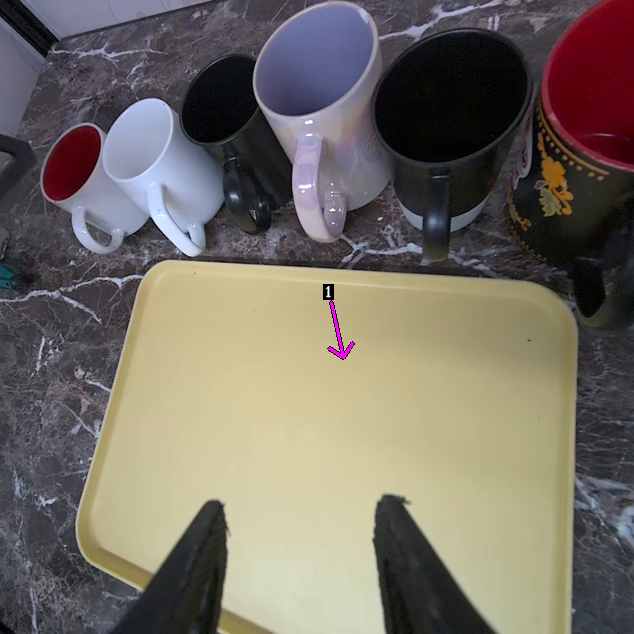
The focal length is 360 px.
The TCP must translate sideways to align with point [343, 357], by 4 cm to the right.
